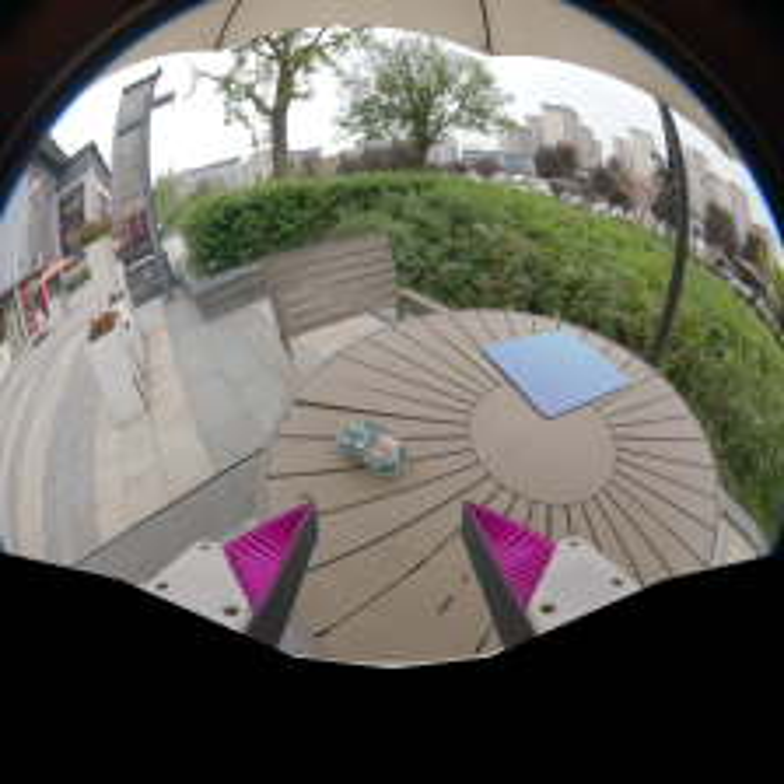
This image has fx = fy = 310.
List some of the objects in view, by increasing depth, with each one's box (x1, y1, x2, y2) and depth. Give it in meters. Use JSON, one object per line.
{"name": "green toy car", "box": [336, 424, 406, 476], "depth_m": 0.364}
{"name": "blue square mat", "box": [483, 332, 626, 416], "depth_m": 0.507}
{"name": "brown wooden chair", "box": [262, 234, 448, 388], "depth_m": 0.995}

